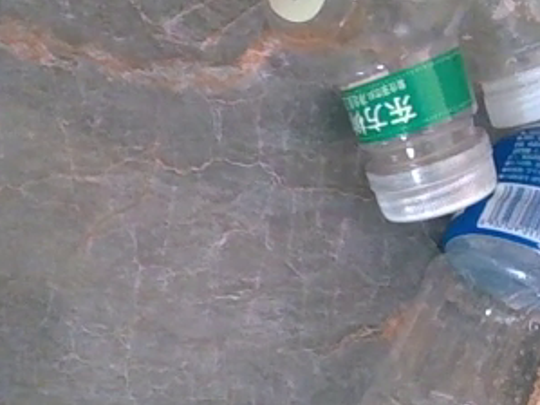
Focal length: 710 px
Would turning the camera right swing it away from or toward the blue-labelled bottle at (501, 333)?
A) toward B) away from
A

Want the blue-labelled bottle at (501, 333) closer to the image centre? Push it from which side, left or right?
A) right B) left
A

